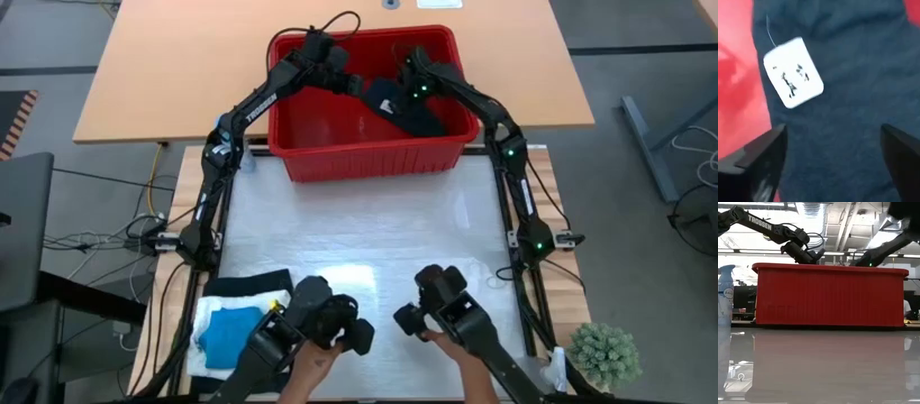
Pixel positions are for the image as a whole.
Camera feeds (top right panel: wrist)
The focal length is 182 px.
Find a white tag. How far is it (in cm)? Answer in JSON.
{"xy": [794, 73], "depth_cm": 14.8}
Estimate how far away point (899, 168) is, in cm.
8.4
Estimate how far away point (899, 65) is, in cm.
16.0
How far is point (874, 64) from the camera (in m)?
0.161
